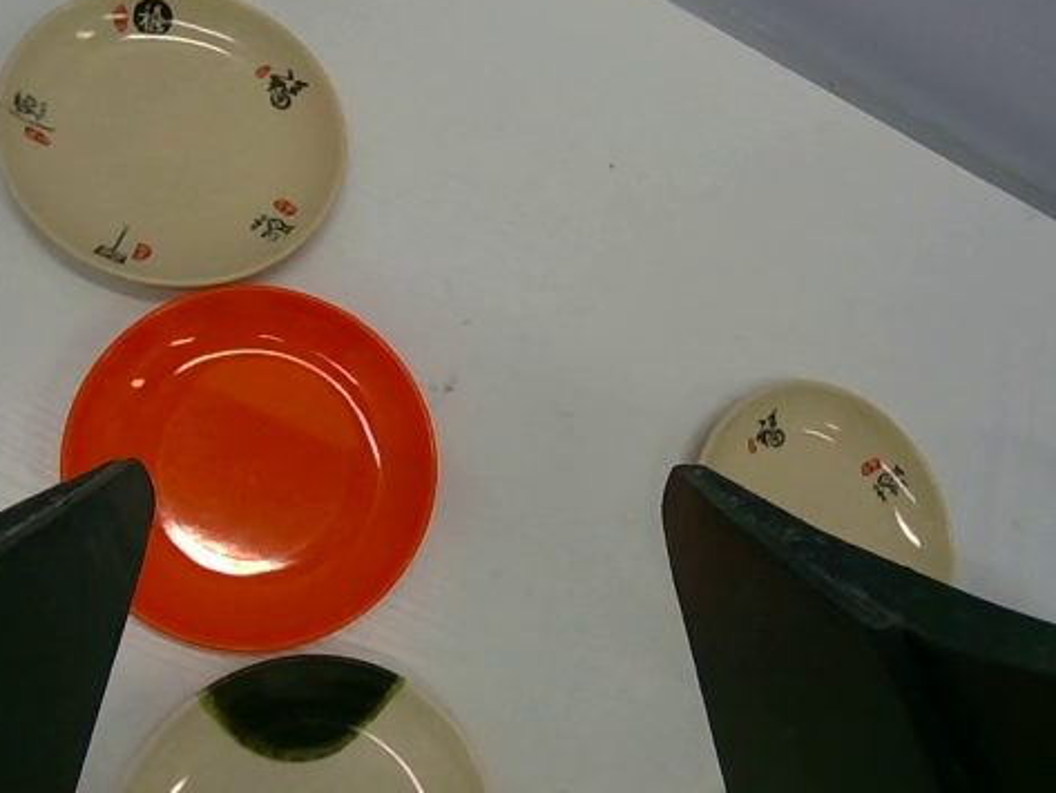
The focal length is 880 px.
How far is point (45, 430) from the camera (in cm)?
35.1
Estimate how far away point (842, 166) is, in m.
0.518
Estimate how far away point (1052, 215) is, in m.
0.574
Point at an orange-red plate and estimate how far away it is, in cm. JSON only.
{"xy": [251, 465], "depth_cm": 36.8}
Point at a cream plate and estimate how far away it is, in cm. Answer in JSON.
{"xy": [827, 476], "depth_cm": 44.9}
